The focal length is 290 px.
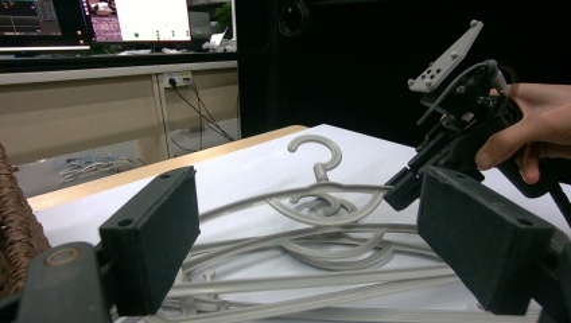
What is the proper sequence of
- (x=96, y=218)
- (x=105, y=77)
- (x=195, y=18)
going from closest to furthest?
1. (x=96, y=218)
2. (x=105, y=77)
3. (x=195, y=18)

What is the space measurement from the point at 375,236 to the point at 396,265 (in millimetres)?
35

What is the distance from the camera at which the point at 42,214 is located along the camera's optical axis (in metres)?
0.37

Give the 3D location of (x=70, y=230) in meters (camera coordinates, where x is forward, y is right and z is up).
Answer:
(0.338, -0.251, -0.081)

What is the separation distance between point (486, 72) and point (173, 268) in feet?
0.93

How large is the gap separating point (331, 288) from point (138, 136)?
5.264 ft

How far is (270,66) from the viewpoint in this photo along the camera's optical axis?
149.5 centimetres

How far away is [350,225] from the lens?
1.077 ft

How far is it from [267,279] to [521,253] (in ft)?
0.76

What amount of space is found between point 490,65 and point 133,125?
5.423 ft

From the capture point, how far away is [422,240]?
1.084 feet

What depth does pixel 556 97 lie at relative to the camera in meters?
0.25

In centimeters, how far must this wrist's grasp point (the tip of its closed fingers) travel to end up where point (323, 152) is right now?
46.6

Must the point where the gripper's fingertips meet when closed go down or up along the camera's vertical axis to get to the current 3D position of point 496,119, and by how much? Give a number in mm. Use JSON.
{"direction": "up", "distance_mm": 44}

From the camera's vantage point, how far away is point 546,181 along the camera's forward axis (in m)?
0.27

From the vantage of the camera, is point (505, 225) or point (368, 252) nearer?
point (505, 225)

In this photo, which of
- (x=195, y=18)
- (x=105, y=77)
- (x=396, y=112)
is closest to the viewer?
(x=396, y=112)

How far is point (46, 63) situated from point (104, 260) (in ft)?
5.08

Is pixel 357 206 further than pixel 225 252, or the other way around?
pixel 357 206

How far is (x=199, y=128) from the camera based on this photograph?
74.90 inches

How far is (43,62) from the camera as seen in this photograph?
1.19 meters

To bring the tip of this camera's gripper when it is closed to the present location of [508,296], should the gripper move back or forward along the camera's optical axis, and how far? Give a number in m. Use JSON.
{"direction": "back", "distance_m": 0.045}

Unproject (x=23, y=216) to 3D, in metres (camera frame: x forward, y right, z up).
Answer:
(0.167, -0.151, -0.031)

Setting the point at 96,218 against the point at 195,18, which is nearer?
the point at 96,218

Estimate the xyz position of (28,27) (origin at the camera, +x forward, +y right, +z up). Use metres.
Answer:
(1.938, -1.713, 0.896)

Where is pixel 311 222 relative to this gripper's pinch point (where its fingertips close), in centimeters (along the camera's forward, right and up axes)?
(19.8, 1.8, -5.8)

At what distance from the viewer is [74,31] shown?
1984 millimetres
